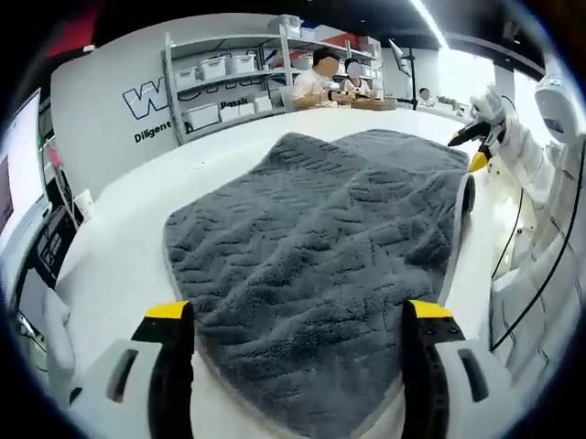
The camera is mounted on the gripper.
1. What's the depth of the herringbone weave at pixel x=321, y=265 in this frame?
155mm
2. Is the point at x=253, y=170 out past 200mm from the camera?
yes
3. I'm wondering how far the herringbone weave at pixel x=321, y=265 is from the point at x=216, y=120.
2502mm
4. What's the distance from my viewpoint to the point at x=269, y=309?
127mm
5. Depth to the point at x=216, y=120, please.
2053mm
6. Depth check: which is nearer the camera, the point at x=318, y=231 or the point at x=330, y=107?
the point at x=318, y=231
